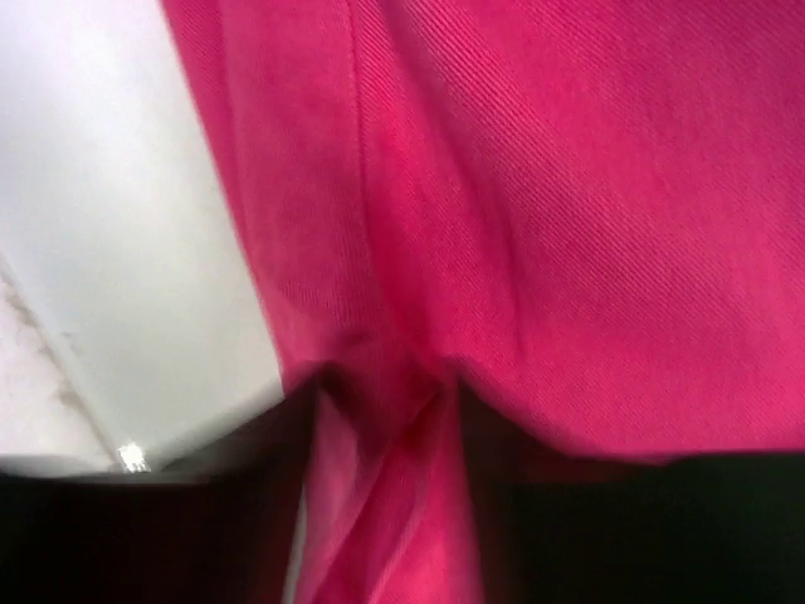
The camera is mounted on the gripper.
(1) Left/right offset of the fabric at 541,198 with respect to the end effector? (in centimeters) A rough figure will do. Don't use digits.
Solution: right five centimetres
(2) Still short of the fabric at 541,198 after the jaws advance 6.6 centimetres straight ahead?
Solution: no
